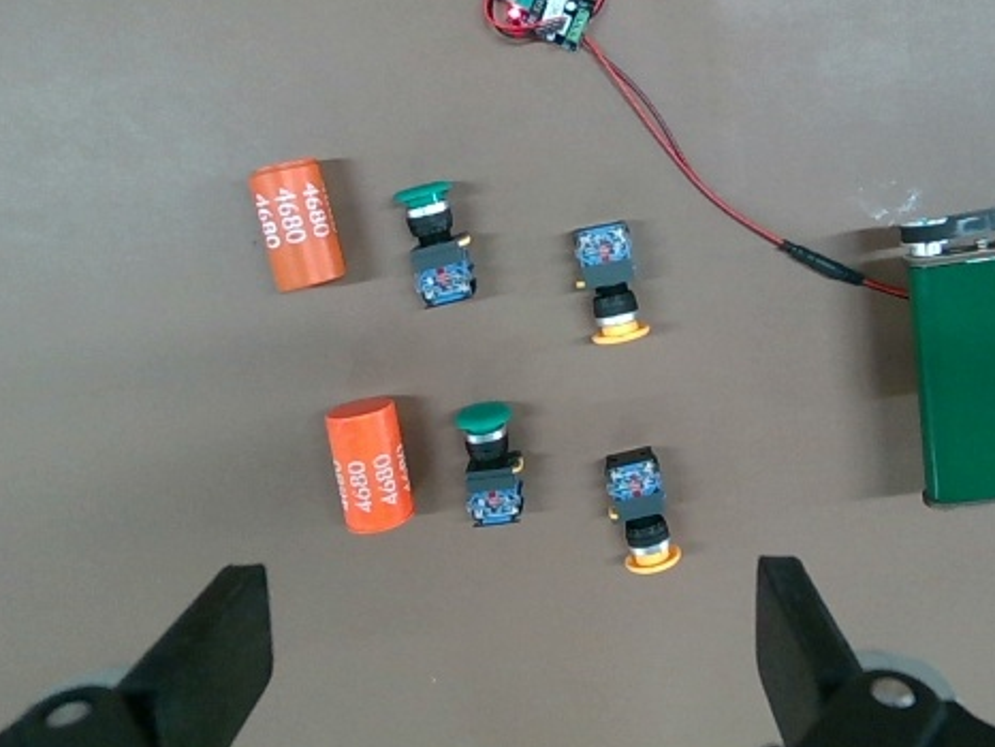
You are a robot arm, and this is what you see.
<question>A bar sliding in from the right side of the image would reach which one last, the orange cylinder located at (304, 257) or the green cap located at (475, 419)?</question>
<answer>The orange cylinder.</answer>
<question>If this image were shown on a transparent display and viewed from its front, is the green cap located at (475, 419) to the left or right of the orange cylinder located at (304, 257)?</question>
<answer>Right.</answer>
